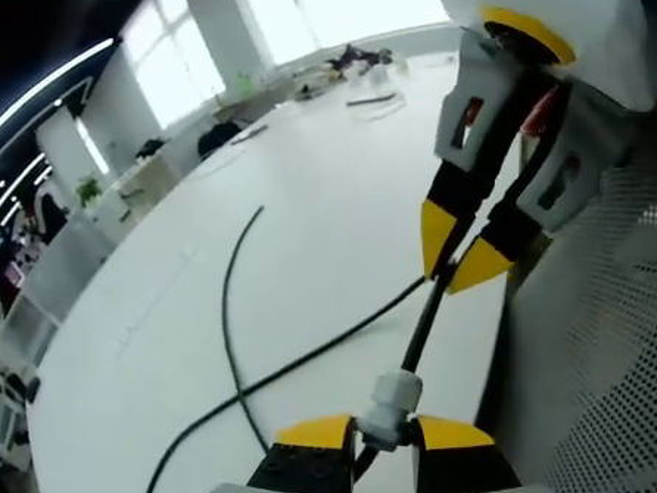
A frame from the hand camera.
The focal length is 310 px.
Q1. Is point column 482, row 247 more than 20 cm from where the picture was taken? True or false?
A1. False

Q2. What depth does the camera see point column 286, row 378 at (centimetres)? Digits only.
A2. 30.3

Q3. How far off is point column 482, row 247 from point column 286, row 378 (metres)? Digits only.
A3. 0.250

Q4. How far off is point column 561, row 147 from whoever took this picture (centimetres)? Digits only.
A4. 8.7

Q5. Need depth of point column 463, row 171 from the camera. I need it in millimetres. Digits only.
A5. 128

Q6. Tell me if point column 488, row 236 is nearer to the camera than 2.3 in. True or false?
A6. False

